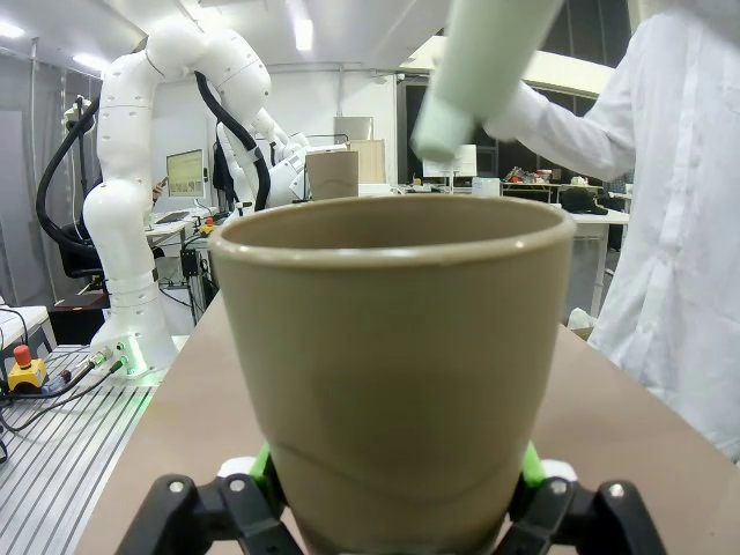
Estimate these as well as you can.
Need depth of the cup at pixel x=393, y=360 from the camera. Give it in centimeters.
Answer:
6 cm
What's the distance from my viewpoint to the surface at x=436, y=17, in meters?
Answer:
3.63 m
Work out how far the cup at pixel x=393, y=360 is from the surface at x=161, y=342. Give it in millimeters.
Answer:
852 mm
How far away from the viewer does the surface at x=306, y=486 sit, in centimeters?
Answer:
8 cm
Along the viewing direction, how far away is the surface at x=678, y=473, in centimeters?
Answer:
28 cm
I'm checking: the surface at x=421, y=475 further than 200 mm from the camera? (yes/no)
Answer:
no
